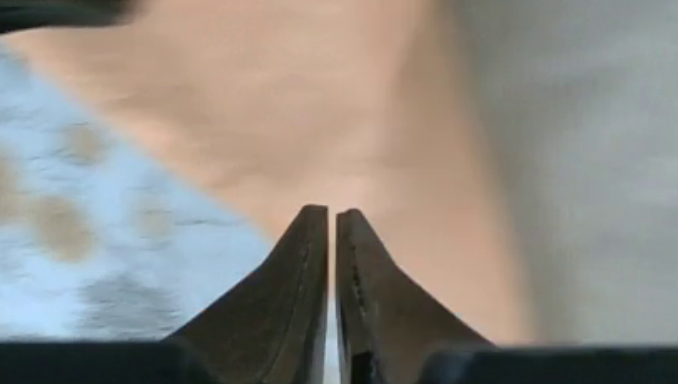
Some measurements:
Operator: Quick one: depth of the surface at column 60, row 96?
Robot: 261 mm
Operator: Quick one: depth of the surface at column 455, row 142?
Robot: 216 mm
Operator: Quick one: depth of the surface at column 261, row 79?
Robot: 229 mm
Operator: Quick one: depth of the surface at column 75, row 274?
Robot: 287 mm
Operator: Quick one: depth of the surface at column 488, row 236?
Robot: 222 mm
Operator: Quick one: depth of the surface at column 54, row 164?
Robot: 272 mm
